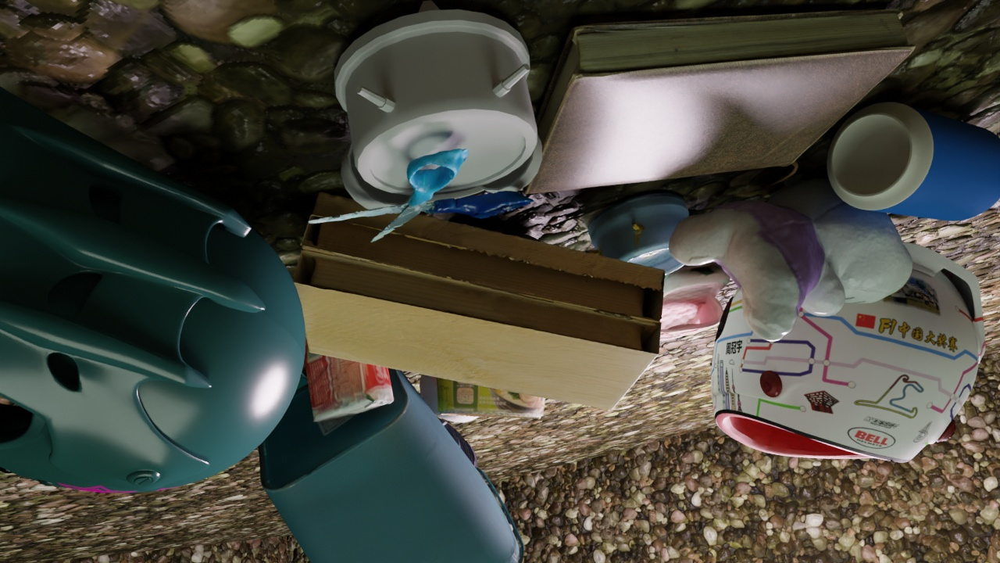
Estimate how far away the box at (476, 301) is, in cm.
53.3
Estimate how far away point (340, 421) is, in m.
0.836
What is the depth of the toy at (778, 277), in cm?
58.3
